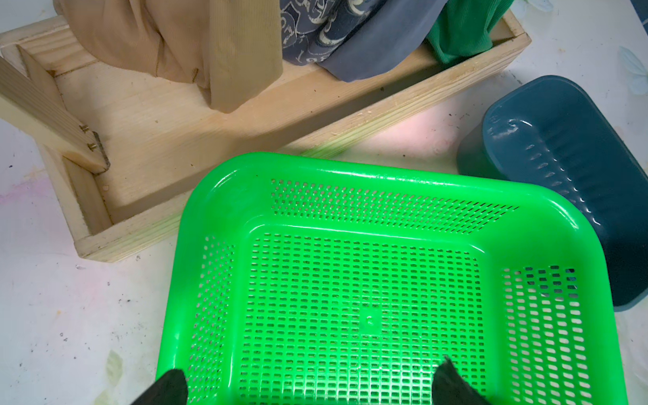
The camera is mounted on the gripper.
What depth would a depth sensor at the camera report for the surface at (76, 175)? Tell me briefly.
Its depth is about 25.0 cm.
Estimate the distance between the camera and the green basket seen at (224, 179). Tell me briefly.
21.5 cm, roughly.
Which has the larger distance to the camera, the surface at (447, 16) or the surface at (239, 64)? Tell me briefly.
That's the surface at (447, 16).
